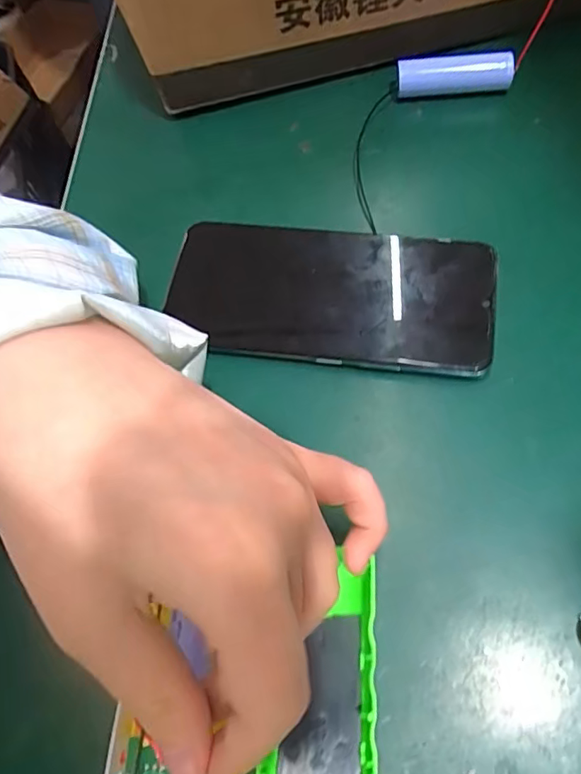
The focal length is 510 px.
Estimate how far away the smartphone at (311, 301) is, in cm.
25.2
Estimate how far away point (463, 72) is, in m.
0.290
